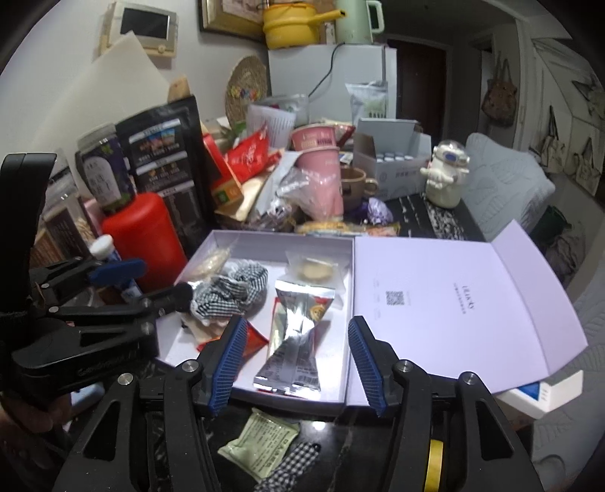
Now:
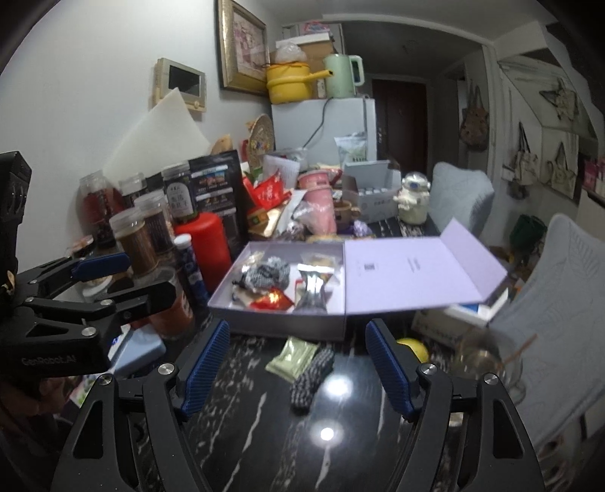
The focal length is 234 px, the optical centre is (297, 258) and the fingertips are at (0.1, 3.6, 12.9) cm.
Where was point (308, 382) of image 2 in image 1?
[277, 489]
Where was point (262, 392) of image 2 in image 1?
[218, 479]
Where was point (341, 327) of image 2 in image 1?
[336, 409]
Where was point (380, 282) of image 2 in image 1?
[413, 328]
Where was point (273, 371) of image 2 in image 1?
[230, 459]
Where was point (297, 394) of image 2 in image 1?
out of view
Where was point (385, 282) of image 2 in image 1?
[420, 329]
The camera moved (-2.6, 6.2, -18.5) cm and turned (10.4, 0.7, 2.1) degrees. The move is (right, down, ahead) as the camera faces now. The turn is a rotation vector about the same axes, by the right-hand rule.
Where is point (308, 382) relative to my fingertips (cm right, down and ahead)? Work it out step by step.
In image 1: (277, 489)
Lens distortion: too large to triangulate
Depth ≈ 26.1 cm
Right of the camera ≈ 1.3 cm
Down from the camera ≈ 15.4 cm
From the fingertips = (right, down, depth) - fingertips = (1.3, 15.4, 26.1) - (0.1, 3.6, 12.9) = (1.2, 11.8, 13.2) cm
Between the fingers? no
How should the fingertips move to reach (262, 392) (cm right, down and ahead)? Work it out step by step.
In image 1: (218, 479)
Lens distortion: too large to triangulate
Depth ≈ 28.0 cm
Right of the camera ≈ -4.8 cm
Down from the camera ≈ 18.4 cm
From the fingertips = (right, down, depth) - fingertips = (-4.8, 18.4, 28.0) - (0.1, 3.6, 12.9) = (-4.9, 14.8, 15.1) cm
Between the fingers? no
